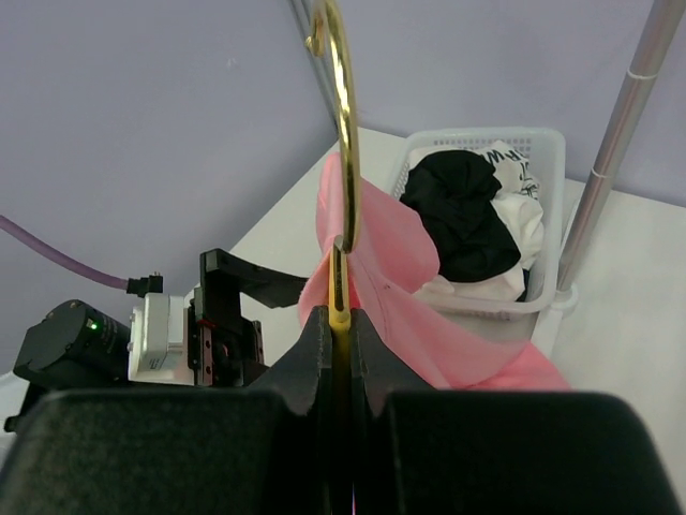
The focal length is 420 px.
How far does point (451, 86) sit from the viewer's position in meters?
0.75

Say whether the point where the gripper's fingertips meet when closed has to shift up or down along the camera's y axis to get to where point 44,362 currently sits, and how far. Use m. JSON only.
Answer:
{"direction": "down", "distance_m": 0.050}

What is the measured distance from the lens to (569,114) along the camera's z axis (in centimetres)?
64.9

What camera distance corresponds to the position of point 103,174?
26.41 inches

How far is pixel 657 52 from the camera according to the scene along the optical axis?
30.4 centimetres

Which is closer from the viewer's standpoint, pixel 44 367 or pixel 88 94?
pixel 44 367

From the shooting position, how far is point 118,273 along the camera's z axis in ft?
2.48

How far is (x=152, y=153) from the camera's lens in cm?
71.8

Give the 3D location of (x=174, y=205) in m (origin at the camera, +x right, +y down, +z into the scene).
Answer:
(-0.326, -0.107, 0.787)

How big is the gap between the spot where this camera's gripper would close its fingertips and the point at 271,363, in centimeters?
56.7

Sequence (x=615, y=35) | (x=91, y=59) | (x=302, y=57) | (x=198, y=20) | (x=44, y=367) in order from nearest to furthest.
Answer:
1. (x=44, y=367)
2. (x=615, y=35)
3. (x=91, y=59)
4. (x=198, y=20)
5. (x=302, y=57)

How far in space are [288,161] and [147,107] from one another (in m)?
0.34

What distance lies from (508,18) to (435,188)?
275 millimetres

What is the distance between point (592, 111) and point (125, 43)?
0.71 metres

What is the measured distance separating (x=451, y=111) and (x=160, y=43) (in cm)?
51.7

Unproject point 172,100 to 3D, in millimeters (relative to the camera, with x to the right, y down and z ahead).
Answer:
(-298, -275, 709)

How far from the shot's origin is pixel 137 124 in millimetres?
681

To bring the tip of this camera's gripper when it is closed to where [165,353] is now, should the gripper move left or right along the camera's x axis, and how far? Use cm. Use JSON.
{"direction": "left", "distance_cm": 11.2}

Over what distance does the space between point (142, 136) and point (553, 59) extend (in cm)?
65.2

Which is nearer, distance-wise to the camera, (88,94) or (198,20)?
(88,94)

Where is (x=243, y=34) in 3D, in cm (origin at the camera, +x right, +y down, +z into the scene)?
(-18.9, -41.4, 75.9)

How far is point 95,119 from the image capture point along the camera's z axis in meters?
0.63

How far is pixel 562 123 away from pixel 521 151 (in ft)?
0.24

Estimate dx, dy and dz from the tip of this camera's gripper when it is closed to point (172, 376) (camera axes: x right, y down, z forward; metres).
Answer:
(-0.112, 0.055, 0.123)

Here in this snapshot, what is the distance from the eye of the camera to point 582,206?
44.5 centimetres

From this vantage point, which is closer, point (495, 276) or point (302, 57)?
point (495, 276)

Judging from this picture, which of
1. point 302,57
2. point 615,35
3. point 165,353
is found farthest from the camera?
point 302,57
